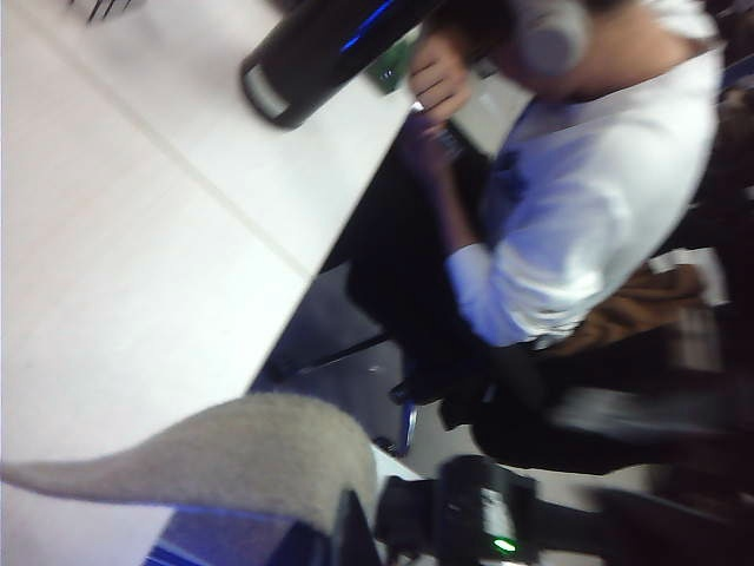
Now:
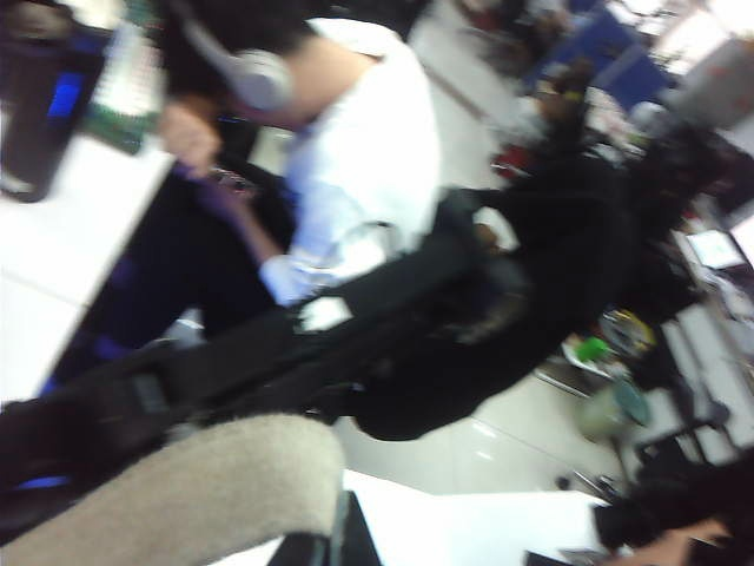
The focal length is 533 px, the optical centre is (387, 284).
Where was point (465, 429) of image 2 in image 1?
hidden
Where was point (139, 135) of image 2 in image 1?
[400, 69]
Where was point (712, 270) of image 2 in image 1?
out of view
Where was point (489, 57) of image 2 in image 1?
hidden
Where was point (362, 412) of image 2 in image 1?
[482, 422]
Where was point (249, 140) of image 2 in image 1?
hidden
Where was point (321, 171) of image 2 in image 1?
[589, 173]
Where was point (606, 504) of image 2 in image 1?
out of view
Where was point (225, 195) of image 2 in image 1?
[431, 151]
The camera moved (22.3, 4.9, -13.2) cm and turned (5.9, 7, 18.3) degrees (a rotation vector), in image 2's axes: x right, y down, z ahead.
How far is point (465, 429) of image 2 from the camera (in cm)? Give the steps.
Match in image 1: hidden, so can't triangulate
Estimated depth ≈ 222.6 cm
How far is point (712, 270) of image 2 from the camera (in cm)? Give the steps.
Match in image 1: out of view, so can't triangulate
Estimated depth ≈ 348.9 cm
